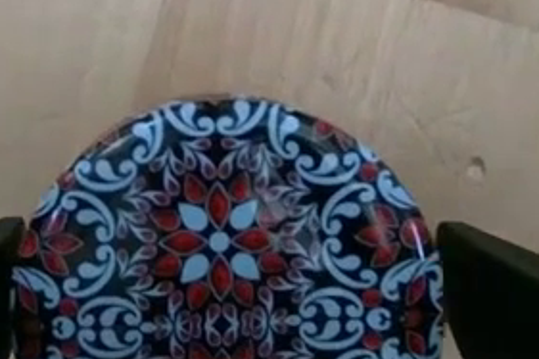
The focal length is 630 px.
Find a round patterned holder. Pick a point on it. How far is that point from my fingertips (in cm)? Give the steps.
Where the fingertips would meet: at (240, 252), depth ≈ 10.9 cm
Round patterned holder: at (227, 290), depth ≈ 8.3 cm
Ahead = object depth − fingertip depth = 8.3 − 10.9 = -2.6 cm
Right of the fingertips ≈ -0.4 cm
Down from the fingertips ≈ 0.1 cm
Straight-line distance = √(ahead² + right² + down²) = √((-2.6)² + (-0.4)² + 0.1²) = 2.6 cm
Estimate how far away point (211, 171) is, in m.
0.082
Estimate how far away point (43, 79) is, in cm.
12.0
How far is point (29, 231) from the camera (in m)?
0.086
